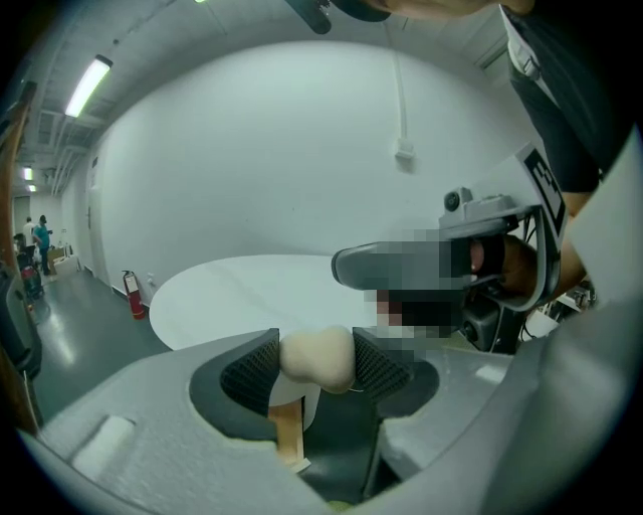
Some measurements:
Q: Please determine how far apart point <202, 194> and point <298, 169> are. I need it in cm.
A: 58.5 cm
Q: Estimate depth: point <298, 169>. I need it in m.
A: 0.677 m
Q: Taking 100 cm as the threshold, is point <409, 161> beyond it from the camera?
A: no
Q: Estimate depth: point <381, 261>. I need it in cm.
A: 8.4 cm
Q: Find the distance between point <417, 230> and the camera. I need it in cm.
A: 72.2 cm
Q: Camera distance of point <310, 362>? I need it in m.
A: 0.084 m
